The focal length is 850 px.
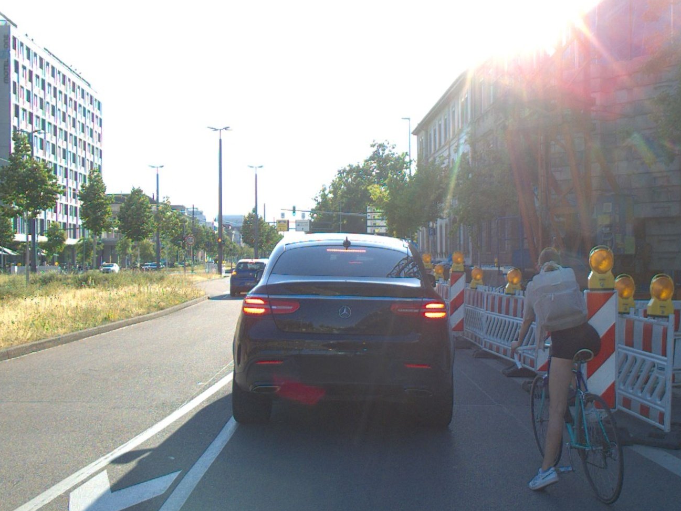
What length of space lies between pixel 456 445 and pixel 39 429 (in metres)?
3.64

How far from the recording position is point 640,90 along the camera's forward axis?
16384mm

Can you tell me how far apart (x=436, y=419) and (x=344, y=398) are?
0.96 meters

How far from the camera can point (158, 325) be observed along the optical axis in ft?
62.3

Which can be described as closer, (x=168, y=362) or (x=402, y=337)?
(x=402, y=337)

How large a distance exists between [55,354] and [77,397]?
407cm

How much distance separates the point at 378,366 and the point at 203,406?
8.34 ft

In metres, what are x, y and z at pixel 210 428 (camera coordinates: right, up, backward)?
(-1.17, -1.48, -7.68)

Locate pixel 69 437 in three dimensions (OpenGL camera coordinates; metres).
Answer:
(-2.28, -1.46, -7.21)

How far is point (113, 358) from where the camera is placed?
12665mm

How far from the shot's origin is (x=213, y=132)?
74.8 m

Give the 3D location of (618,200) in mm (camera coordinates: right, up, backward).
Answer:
(4926, 932, -14882)

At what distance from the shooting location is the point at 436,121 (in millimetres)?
64966

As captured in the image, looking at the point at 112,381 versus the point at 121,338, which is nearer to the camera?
the point at 112,381

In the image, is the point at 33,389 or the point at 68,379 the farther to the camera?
the point at 68,379

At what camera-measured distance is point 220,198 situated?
73.7 meters

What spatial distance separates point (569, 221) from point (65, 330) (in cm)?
943

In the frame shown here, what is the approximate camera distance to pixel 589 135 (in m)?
15.0

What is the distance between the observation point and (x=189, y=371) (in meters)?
11.3

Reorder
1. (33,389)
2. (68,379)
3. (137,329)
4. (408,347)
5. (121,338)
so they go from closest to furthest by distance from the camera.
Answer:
(408,347) < (33,389) < (68,379) < (121,338) < (137,329)

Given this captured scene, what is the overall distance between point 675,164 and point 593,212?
1984mm

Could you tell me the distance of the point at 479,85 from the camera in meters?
49.4

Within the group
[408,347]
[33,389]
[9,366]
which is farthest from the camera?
[9,366]
